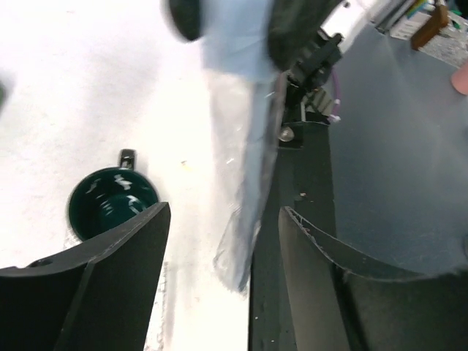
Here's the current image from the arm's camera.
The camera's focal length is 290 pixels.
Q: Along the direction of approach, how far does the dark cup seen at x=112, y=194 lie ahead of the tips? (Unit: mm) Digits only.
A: 125
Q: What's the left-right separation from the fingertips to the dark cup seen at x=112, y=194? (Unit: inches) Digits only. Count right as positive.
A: -5.7
